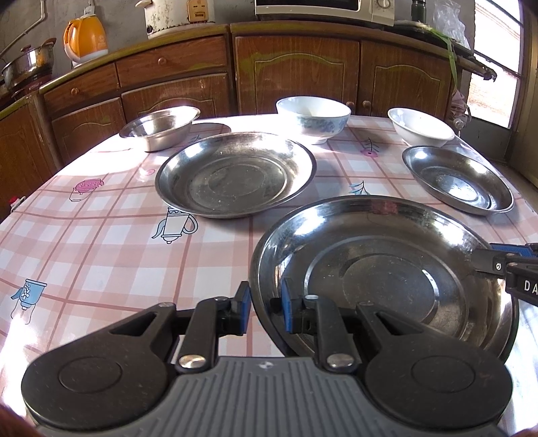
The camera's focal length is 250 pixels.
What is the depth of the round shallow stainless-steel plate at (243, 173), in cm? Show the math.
Actual size: about 20.8 cm
Edges: (155, 186), (316, 163)
Size in pixels = sqrt((316 - 155)^2 + (186 - 163)^2) = 163 px
Distance from the camera = focal length * actual size / size in pixels = 250 * 20.8 / 163 = 31.9 cm
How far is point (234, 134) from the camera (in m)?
0.393
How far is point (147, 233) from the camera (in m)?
0.272
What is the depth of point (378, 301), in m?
0.167
